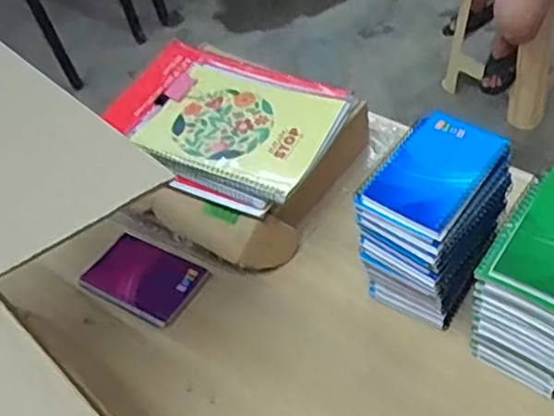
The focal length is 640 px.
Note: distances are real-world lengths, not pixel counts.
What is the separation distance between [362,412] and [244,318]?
0.172m

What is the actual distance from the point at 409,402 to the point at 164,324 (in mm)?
286

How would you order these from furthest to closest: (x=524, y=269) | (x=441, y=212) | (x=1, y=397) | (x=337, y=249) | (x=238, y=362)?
1. (x=337, y=249)
2. (x=238, y=362)
3. (x=441, y=212)
4. (x=524, y=269)
5. (x=1, y=397)

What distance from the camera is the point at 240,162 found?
2.451 ft

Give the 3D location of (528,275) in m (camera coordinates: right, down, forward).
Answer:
(0.203, 0.055, 0.499)

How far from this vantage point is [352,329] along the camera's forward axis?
0.734 m

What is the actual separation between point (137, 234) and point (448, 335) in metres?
0.399

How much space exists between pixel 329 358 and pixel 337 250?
0.445 feet

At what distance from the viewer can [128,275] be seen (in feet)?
2.592

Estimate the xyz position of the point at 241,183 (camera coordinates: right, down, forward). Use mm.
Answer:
(-37, -26, 709)

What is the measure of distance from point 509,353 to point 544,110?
1954 millimetres

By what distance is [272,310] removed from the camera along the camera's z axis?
2.458 ft

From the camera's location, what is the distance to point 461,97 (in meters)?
2.664

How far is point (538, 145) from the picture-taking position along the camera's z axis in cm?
231.0

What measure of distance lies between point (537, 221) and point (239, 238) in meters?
0.339

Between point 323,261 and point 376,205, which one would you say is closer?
point 376,205

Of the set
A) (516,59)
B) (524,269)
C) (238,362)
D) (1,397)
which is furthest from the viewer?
(516,59)

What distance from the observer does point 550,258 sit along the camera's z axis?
503mm

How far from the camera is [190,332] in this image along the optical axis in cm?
73.3

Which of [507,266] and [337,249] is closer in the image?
[507,266]

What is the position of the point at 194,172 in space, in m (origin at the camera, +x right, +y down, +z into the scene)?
(-0.090, -0.039, 0.736)

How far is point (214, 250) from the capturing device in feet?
2.531

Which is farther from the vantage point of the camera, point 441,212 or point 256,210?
point 256,210
